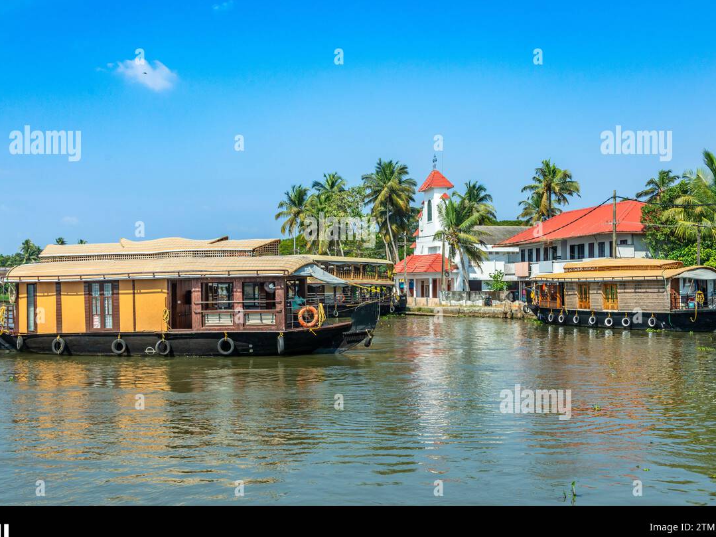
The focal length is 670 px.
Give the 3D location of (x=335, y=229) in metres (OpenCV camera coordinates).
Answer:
(-1.85, -3.19, 54.75)

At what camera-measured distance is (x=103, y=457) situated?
33.7ft

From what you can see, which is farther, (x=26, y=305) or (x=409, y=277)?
(x=409, y=277)

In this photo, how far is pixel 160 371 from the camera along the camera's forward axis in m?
19.6

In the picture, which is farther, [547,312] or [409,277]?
[409,277]

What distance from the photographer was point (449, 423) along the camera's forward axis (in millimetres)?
12663

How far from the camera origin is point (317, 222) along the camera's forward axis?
191ft

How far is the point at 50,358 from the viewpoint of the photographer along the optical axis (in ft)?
76.0

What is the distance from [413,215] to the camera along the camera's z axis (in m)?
61.4

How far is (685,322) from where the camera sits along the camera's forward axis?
3145cm

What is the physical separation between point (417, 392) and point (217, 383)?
5.20 metres

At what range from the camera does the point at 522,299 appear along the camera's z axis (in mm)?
50917

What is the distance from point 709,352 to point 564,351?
15.5 feet

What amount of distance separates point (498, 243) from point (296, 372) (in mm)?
40105

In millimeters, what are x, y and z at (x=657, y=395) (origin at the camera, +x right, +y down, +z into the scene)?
(6718, 2860, 15316)

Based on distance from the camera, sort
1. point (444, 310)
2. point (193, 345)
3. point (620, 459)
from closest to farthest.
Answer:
point (620, 459) < point (193, 345) < point (444, 310)

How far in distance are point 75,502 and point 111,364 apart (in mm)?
14007

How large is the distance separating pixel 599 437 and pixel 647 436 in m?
0.87

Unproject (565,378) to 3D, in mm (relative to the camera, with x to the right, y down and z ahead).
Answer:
(5537, 2929, 18177)

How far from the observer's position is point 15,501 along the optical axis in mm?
8435

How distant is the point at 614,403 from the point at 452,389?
3.80 meters

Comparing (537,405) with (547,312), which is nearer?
(537,405)

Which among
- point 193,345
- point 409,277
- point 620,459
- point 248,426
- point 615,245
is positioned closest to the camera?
point 620,459
